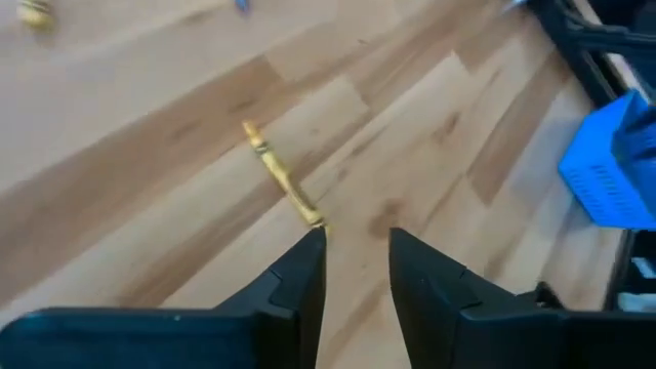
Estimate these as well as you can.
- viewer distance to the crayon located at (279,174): 0.22 m.
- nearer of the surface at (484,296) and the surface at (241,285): The surface at (484,296).
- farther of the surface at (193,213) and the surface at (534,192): The surface at (534,192).
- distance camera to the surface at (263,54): 0.24 m.
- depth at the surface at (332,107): 0.25 m.
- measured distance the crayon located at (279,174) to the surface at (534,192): 0.29 m.
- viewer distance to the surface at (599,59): 0.45 m.
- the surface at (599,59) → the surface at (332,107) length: 0.44 m.
